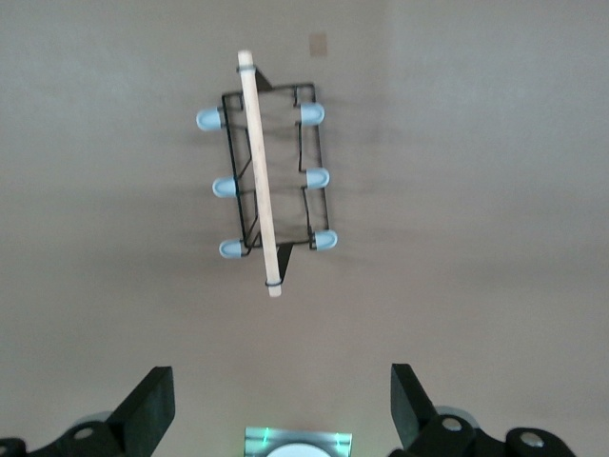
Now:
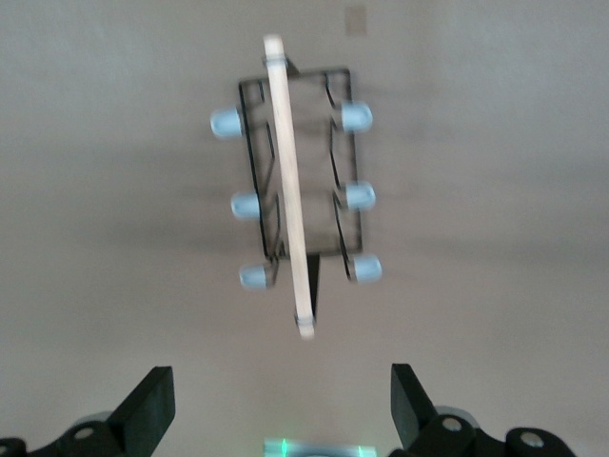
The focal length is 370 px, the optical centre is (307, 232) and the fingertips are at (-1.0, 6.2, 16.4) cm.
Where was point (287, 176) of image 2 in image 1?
[256, 158]
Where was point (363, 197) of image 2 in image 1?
[319, 177]
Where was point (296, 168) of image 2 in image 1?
[263, 152]
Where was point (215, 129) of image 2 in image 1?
[200, 124]
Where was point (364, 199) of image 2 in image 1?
[321, 179]
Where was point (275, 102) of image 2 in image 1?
[245, 98]
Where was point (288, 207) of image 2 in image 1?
[258, 184]
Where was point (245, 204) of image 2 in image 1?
[224, 184]
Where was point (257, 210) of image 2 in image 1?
[234, 190]
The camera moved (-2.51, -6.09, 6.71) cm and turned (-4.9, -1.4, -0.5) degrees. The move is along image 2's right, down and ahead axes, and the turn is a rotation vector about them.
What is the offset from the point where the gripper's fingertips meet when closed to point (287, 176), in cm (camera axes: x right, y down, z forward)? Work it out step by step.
In image 1: (256, 158)
Lens distortion: small
With the camera's turn undone = (256, 158) rotated by (4.9, 1.4, 0.5) degrees = (265, 124)
Parallax in y = 124 - 176 = -52 px
Pixels from centre = 124 - 232 = -108 px
Depth = (focal length * move down - pixels from centre * move ahead) / parallax = (370 * (-6.09) - (-108) * 6.71) / (-52) = (-2253.3 - (-724.68)) / (-52) = -1528.62 / (-52) = 29.4 cm
Right of the camera = (x - centre x) * depth / focal length = (287 - 307) * 29.4 / 370 = -1.6 cm
Down from the camera = (y - centre y) * depth / focal length = (176 - 232) * 29.4 / 370 = -4.4 cm
From the fingertips = (right, down, depth) - fingertips = (-1.6, -4.4, 29.4) - (-1.0, 6.2, 16.4) = (-0.6, -10.6, 13.0) cm
Between the fingers? no
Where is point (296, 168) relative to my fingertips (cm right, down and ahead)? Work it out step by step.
In image 1: (263, 152)
Lens distortion: small
With the camera's turn undone = (263, 152) rotated by (4.9, 1.4, 0.5) degrees = (272, 118)
Parallax in y = 118 - 168 = -50 px
Pixels from centre = 118 - 232 = -114 px
Depth = (focal length * move down - pixels from centre * move ahead) / parallax = (370 * (-6.09) - (-114) * 6.71) / (-50) = (-2253.3 - (-764.94)) / (-50) = -1488.36 / (-50) = 29.8 cm
Right of the camera = (x - centre x) * depth / focal length = (296 - 307) * 29.8 / 370 = -0.9 cm
Down from the camera = (y - centre y) * depth / focal length = (168 - 232) * 29.8 / 370 = -5.2 cm
From the fingertips = (right, down, depth) - fingertips = (-0.9, -5.2, 29.8) - (-1.0, 6.2, 16.4) = (0.1, -11.4, 13.4) cm
Between the fingers? no
